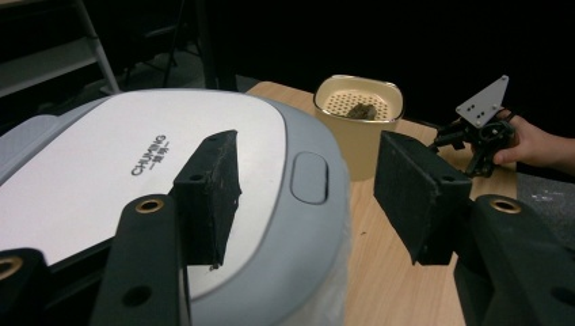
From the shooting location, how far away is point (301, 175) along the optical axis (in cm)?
16.7

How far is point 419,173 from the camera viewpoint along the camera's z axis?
8.4 centimetres

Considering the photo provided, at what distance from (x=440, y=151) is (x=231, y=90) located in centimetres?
135.8

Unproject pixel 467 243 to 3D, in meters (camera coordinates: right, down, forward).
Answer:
(0.045, 0.020, 0.074)

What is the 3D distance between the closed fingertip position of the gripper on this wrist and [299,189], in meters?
0.049

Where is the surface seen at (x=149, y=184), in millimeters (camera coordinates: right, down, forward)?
(-73, 11, 156)

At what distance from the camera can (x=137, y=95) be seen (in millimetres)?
224

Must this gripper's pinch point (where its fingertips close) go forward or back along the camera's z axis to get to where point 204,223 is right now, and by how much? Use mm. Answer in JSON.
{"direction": "back", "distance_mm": 31}

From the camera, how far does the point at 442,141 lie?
0.524 metres

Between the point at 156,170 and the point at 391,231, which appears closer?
the point at 156,170

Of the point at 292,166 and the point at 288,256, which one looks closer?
the point at 288,256

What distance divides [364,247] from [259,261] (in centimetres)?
32.3

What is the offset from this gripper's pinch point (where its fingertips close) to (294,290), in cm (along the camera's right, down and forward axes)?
(-0.7, 5.2, 1.3)

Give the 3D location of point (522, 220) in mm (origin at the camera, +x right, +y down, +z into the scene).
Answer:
(53, 13, 66)

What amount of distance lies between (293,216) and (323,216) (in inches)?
0.61

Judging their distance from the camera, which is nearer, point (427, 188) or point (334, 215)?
point (427, 188)

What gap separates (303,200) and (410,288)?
0.301 metres

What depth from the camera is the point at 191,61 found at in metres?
2.447

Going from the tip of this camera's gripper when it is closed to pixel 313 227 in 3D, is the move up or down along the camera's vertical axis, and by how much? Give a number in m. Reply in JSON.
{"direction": "down", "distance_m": 0.029}

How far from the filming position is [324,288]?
140 millimetres

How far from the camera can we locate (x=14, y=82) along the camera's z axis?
1581 millimetres

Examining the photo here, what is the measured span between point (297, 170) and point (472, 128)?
426 mm

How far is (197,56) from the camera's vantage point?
251.4cm

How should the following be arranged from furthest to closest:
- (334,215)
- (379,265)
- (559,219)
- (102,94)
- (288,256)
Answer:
(102,94) → (559,219) → (379,265) → (334,215) → (288,256)

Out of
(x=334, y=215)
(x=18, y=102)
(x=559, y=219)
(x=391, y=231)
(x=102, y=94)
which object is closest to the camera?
(x=334, y=215)

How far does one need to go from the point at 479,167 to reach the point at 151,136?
0.488 meters

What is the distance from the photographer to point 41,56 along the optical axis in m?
1.700
